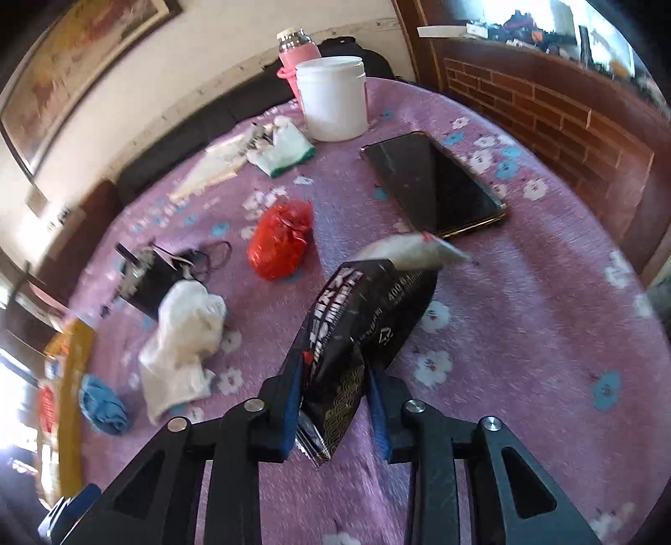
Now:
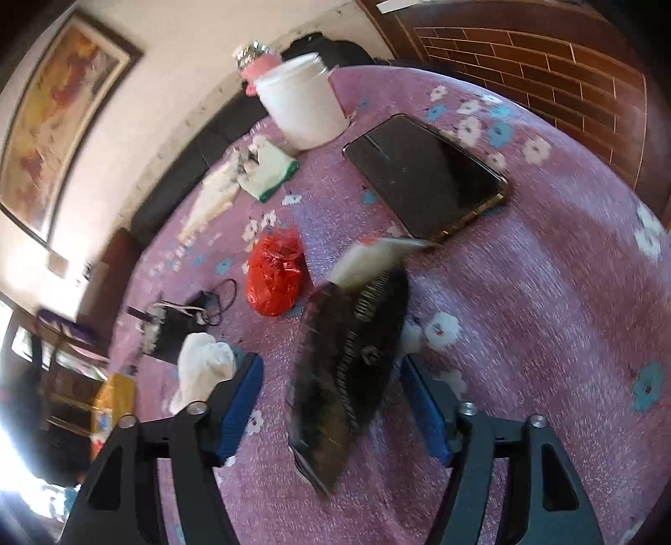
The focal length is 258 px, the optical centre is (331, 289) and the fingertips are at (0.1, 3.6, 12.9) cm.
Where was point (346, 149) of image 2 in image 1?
[364, 150]
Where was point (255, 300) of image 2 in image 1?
[259, 259]
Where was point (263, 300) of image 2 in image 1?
[267, 260]
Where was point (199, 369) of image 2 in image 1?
[186, 316]
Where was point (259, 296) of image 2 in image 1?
[265, 255]
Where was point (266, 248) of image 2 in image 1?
[279, 214]
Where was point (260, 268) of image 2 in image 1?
[271, 231]
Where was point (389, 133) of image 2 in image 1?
[407, 146]
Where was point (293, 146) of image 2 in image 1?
[312, 135]
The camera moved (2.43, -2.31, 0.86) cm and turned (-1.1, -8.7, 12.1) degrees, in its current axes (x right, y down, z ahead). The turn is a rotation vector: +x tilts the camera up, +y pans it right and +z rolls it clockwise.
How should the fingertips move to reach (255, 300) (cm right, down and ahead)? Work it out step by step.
Same point in image 1: (259, 259)
Lens distortion: small
With the camera's turn undone = (259, 259) rotated by (1.1, 8.7, -12.1) degrees = (294, 266)
Shift in x = 294 - 255 = 39 px
Pixels from centre = 294 - 331 = -37 px
Depth = (focal length × move right - pixels from centre × move ahead) / shift = (258 × 2.43 - (-37) × 0.86) / 39 = (626.94 - (-31.82)) / 39 = 658.76 / 39 = 16.9 cm
Right of the camera ≈ -5.2 cm
Down from the camera ≈ 0.8 cm
Offset = (right, down, depth) - fingertips = (-5.2, 0.8, 16.9) - (0.1, 3.6, 12.9) = (-5.3, -2.8, 4.0) cm
Between the fingers? no
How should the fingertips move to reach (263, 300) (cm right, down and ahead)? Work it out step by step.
Same point in image 1: (267, 260)
Lens distortion: small
With the camera's turn undone = (267, 260) rotated by (1.1, 8.7, -12.1) degrees = (302, 266)
Shift in x = 302 - 263 = 39 px
Pixels from centre = 302 - 331 = -29 px
Depth = (focal length × move right - pixels from centre × move ahead) / shift = (258 × 2.43 - (-29) × 0.86) / 39 = (626.94 - (-24.94)) / 39 = 651.88 / 39 = 16.7 cm
Right of the camera = (x - centre x) × depth / focal length = (263 - 331) × 16.7 / 258 = -4.4 cm
Down from the camera = (y - centre y) × depth / focal length = (300 - 289) × 16.7 / 258 = 0.7 cm
Offset = (right, down, depth) - fingertips = (-4.4, 0.7, 16.7) - (0.1, 3.6, 12.9) = (-4.5, -2.9, 3.8) cm
Between the fingers? no
